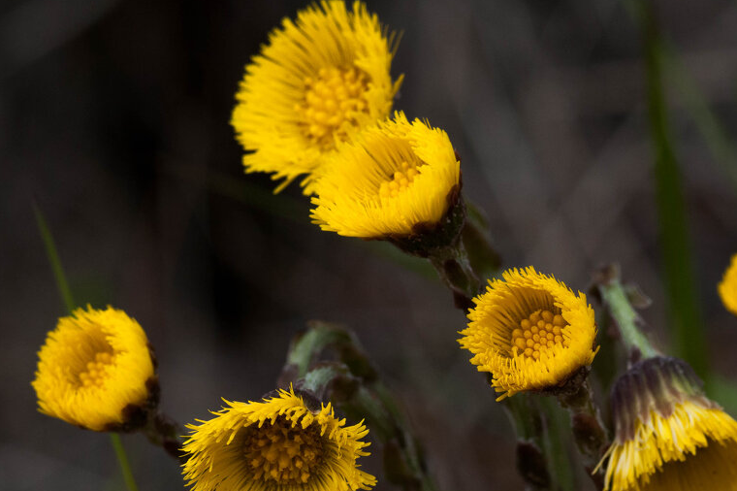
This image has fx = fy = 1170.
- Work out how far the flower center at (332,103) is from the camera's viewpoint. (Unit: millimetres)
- Around 150 millimetres
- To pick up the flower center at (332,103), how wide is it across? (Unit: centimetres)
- Around 0.7 centimetres
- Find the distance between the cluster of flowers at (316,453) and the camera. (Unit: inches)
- Around 5.2 inches
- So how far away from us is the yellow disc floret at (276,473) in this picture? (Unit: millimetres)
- Around 131 millimetres
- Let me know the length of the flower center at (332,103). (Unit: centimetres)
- Around 1.1 centimetres
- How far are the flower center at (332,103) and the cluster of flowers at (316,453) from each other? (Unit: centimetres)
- Around 4.7 centimetres
